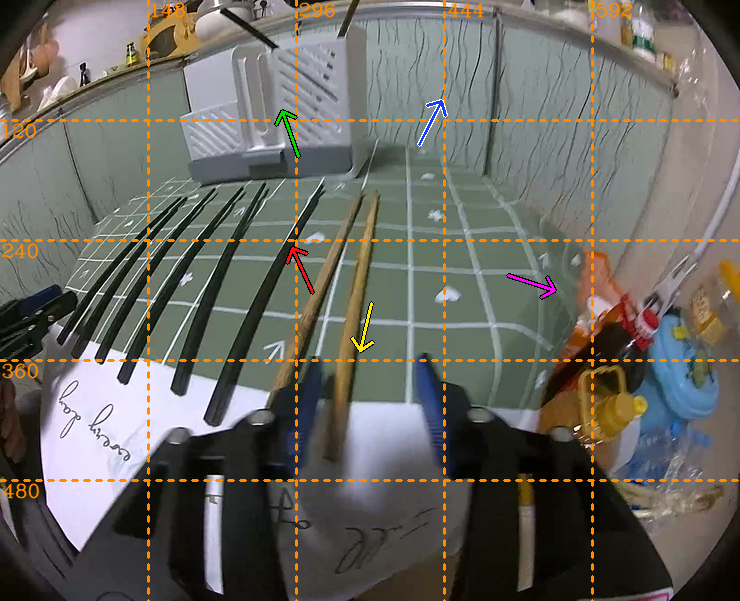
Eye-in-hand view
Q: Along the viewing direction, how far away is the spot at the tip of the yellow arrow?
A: 0.149 m
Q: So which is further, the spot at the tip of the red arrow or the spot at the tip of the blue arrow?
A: the spot at the tip of the blue arrow
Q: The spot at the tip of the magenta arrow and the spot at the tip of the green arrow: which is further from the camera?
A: the spot at the tip of the green arrow
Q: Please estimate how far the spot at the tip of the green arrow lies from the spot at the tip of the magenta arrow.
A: 0.318 m
